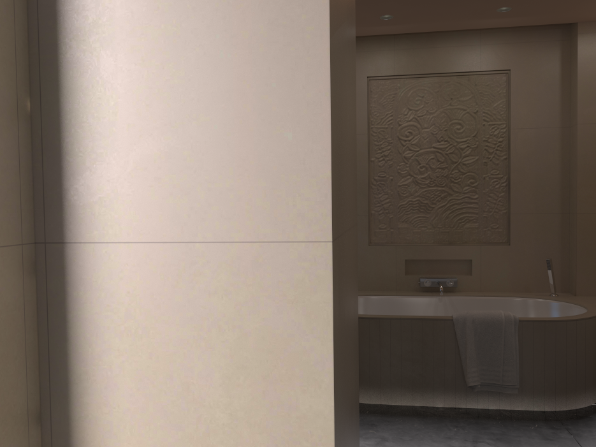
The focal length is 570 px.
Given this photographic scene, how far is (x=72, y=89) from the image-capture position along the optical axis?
89 cm

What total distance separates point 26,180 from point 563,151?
415 centimetres

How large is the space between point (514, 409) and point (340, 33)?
9.74 ft

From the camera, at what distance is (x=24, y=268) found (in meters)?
0.88

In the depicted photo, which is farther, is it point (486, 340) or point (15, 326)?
point (486, 340)

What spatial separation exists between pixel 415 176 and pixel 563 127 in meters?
1.13

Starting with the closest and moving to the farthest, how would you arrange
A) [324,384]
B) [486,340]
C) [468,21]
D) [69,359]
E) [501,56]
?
[324,384] < [69,359] < [486,340] < [468,21] < [501,56]

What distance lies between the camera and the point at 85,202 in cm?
89

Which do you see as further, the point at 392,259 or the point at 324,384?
the point at 392,259

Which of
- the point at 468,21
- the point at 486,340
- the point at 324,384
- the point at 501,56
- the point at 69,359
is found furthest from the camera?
the point at 501,56

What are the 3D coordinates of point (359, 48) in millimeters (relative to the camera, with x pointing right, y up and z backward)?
(478, 1370, -4437)

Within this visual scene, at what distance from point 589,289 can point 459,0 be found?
2231mm

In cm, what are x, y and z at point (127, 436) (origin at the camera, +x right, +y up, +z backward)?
(-27, -34, -89)

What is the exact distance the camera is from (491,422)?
314 cm

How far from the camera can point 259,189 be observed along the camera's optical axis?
85 centimetres

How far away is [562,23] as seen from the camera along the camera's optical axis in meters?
4.21

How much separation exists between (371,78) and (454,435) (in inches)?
107

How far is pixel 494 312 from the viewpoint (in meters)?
3.33

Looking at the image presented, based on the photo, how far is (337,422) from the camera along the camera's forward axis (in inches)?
35.3

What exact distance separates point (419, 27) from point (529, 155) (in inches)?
49.7

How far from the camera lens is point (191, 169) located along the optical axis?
2.83ft

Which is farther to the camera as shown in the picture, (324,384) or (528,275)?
(528,275)

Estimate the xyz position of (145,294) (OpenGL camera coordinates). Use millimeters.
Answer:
(-238, -112, -880)
